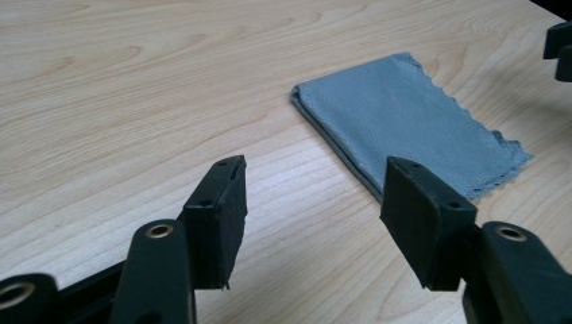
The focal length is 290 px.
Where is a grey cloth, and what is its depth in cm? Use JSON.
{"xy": [375, 107], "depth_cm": 21.2}
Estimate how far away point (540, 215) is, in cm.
18.2
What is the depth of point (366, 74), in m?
0.23
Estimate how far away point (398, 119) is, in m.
0.21
